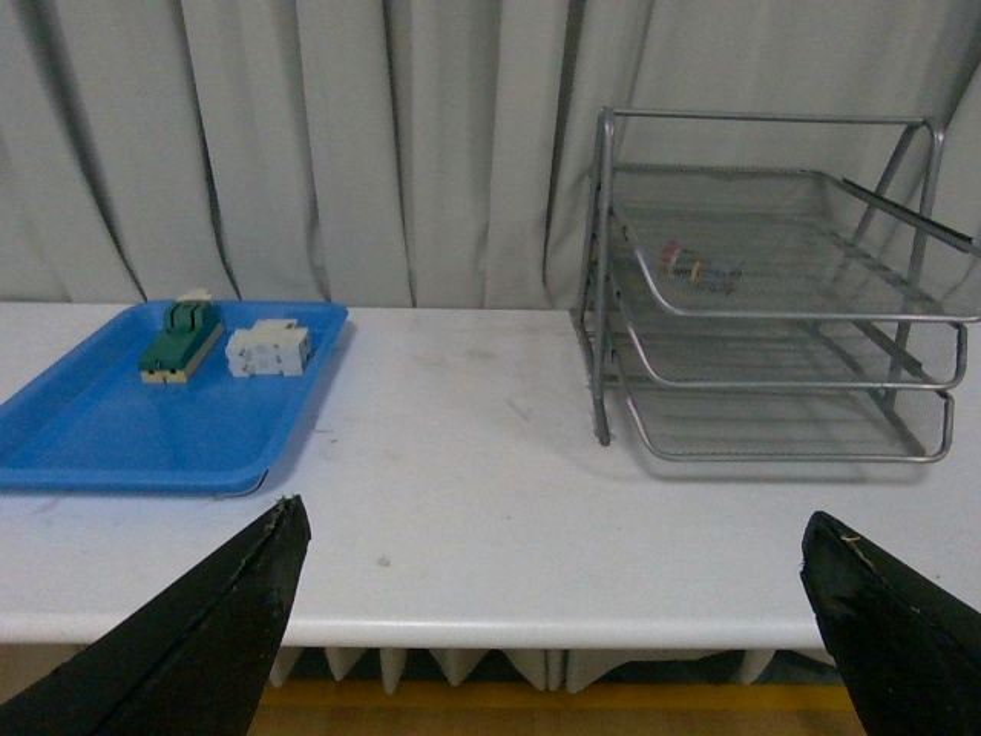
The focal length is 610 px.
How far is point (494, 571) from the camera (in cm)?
41.6
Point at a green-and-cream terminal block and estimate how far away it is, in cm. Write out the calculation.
Location: (181, 341)
Edge pixels: (160, 330), (203, 360)
Apparent span = √((203 - 160)² + (360 - 330)²) = 52 px
Physical span ≈ 5.7 cm
Depth = focal length · physical span / apparent span = 610 · 5.7 / 52 = 66.9 cm
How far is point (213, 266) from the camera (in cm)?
72.0
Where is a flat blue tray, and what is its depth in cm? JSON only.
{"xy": [106, 420], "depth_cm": 55.7}
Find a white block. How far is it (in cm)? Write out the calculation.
Location: (269, 348)
Edge pixels: (225, 349), (311, 347)
Apparent span = √((311 - 225)² + (349 - 347)²) = 86 px
Physical span ≈ 8.2 cm
Depth = focal length · physical span / apparent span = 610 · 8.2 / 86 = 58.2 cm
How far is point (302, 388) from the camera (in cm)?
56.6
